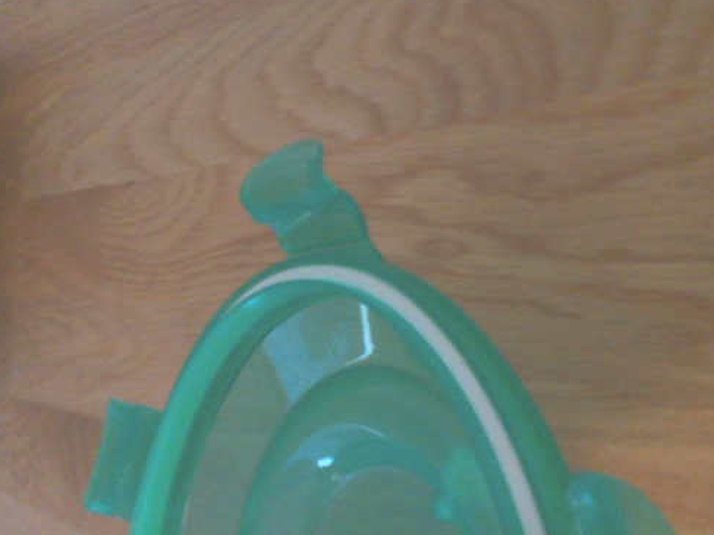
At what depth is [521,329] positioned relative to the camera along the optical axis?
7.64 inches

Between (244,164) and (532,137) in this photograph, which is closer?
(532,137)

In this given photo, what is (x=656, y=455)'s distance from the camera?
0.169 m

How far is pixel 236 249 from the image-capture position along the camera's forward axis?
280 mm

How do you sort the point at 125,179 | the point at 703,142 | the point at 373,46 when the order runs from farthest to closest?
the point at 125,179 > the point at 373,46 > the point at 703,142

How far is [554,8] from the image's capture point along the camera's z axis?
190 millimetres

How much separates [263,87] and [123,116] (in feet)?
0.300

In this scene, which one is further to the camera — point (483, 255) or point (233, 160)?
point (233, 160)

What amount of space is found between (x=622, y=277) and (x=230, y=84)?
156mm

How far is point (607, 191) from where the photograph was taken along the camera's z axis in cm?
18.1

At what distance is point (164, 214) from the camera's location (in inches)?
12.35

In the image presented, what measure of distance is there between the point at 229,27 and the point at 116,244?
10.1 cm

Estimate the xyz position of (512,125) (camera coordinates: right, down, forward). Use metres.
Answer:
(0.035, -0.032, 0.199)

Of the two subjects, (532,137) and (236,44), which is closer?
(532,137)

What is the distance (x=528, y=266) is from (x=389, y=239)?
0.146 ft

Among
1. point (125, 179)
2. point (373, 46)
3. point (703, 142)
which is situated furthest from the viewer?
point (125, 179)

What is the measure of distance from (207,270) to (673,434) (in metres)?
0.167

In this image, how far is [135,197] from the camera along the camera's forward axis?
0.330 meters

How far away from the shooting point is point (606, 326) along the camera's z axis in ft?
0.583

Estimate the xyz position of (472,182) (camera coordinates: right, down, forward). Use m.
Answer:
(0.027, -0.020, 0.205)

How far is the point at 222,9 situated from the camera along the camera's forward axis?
0.951ft

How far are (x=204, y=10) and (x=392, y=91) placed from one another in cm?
10.3

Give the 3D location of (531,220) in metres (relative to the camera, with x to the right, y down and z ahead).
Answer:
(0.038, -0.010, 0.193)
